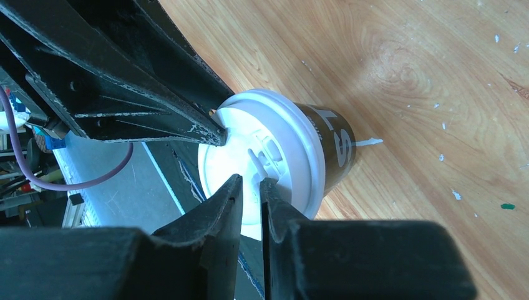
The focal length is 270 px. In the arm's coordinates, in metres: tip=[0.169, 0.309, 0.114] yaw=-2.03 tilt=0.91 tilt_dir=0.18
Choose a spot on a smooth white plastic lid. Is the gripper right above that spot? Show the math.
Smooth white plastic lid: at (272, 149)
Where the gripper would land: (251, 180)
Error right in the picture ≈ 0.018 m
Error up in the picture ≈ 0.021 m
Picture right, in the arm's axes = (cos(yaw), sin(yaw)) = (cos(-2.03), sin(-2.03)) = (-0.443, -0.896)
Picture up, in the arm's axes = (-sin(yaw), cos(yaw)) = (0.896, -0.443)
Move = error right × picture right + error up × picture up = 0.018 × (-0.443, -0.896) + 0.021 × (0.896, -0.443) = (0.011, -0.025) m
Goal = tip + move = (0.169, 0.309) + (0.011, -0.025) = (0.180, 0.284) m
Length of the move = √(0.011² + (-0.025)²) = 0.027 m
Lined up (within 0.02 m)? 0.027 ≥ 0.02, so no
